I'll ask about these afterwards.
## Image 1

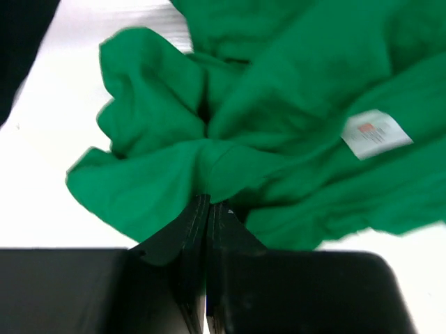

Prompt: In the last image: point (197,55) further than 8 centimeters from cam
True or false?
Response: True.

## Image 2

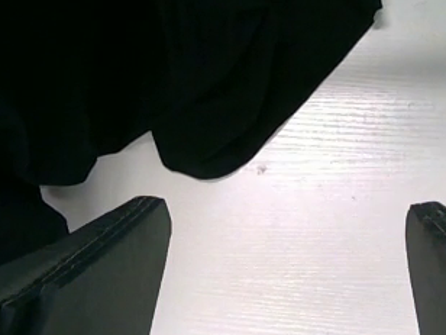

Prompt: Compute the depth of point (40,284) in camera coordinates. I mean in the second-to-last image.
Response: 3.1 centimeters.

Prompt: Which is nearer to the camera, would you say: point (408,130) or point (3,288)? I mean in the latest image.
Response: Point (3,288).

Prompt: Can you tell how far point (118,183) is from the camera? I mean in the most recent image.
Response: 47.5 centimeters.

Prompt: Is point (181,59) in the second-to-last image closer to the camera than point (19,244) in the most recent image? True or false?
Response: True.

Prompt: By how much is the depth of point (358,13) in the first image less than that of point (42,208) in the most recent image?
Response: 29.8 centimeters.

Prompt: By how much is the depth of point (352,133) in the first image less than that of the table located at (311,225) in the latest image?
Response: 26.4 centimeters.

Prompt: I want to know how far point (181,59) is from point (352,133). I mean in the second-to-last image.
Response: 11.6 centimeters.

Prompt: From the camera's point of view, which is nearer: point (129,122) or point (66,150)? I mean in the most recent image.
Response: Point (66,150).

